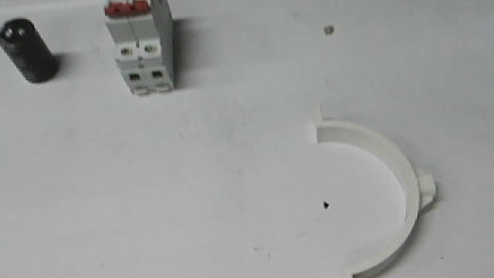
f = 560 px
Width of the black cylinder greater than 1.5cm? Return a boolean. True
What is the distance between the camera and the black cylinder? 42.6cm.
